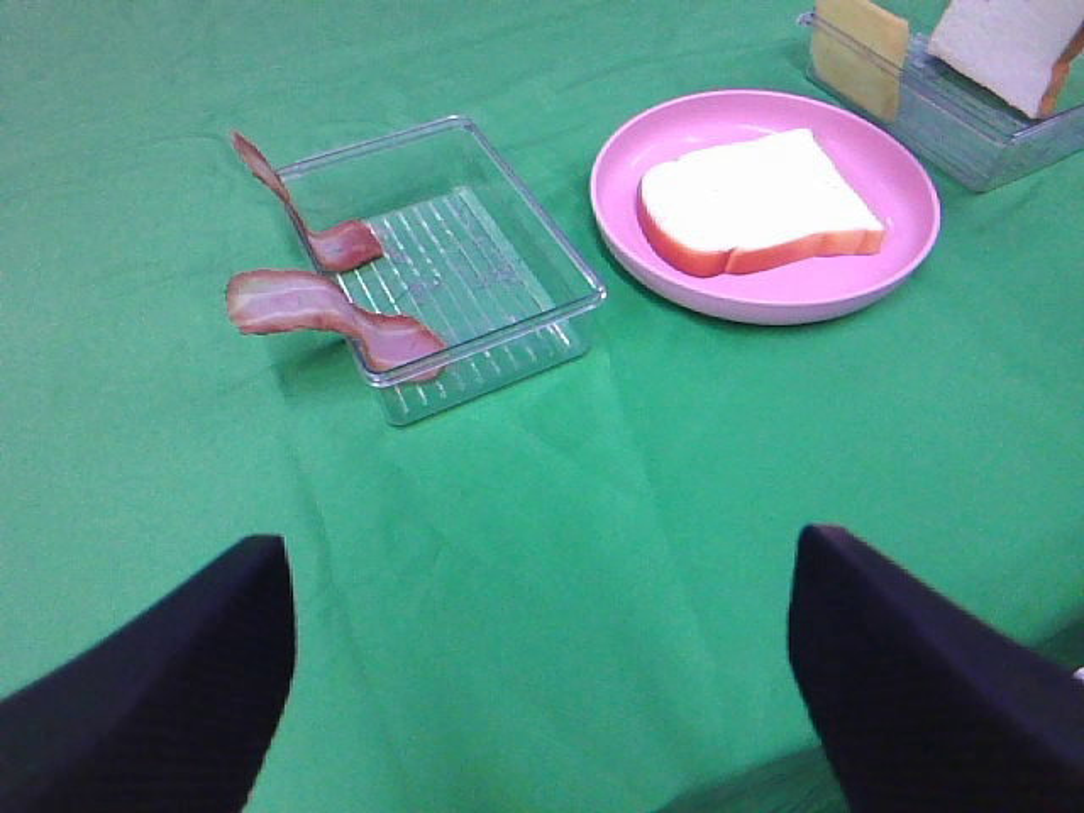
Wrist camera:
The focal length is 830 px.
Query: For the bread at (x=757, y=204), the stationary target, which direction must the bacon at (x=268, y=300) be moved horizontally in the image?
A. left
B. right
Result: B. right
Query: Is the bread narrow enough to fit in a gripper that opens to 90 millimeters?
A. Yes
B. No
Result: B. No
